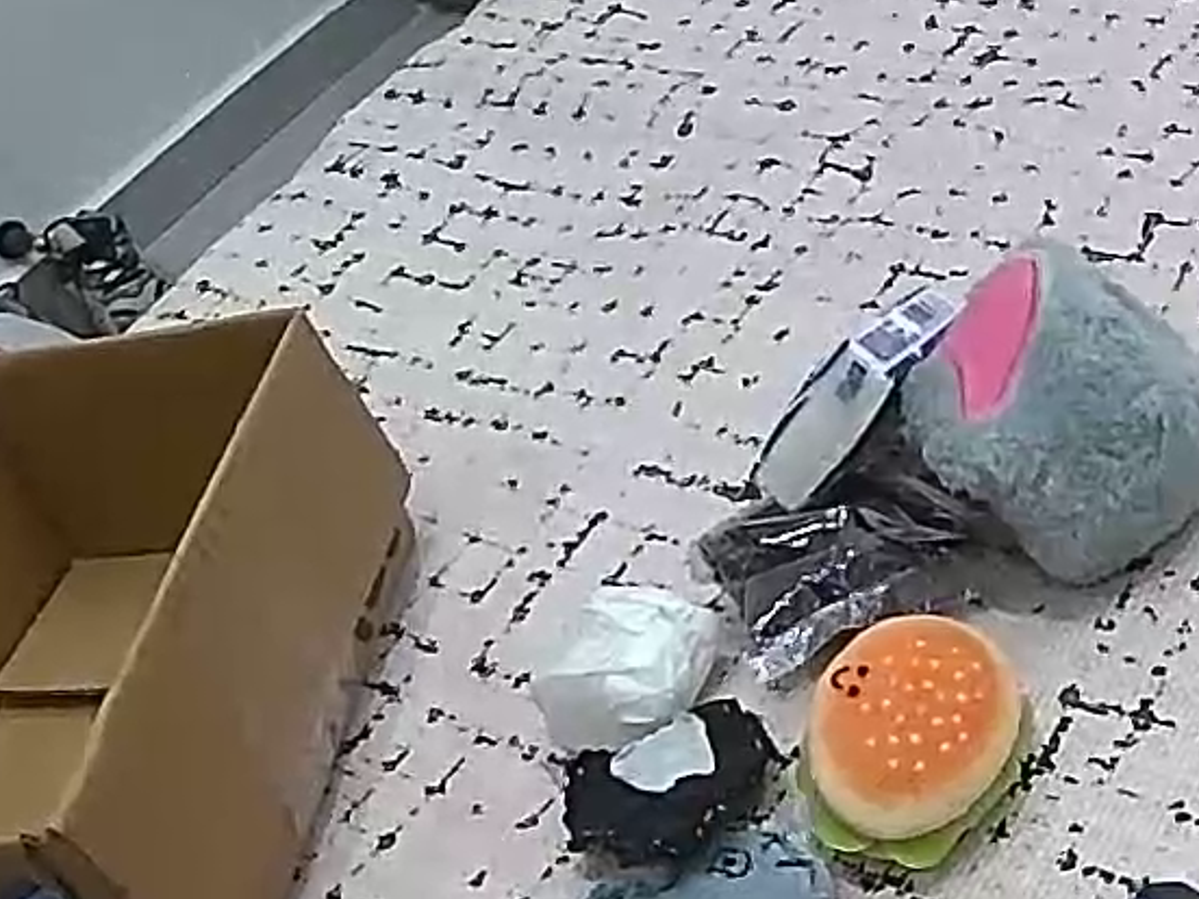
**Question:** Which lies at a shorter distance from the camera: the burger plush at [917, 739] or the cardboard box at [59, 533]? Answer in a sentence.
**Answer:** Between the cardboard box at [59, 533] and the burger plush at [917, 739], the nearer to the camera turns out to be the burger plush.

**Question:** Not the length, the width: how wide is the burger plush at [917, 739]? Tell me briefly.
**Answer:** Width-wise, the burger plush at [917, 739] comes in at 5.0 centimeters.

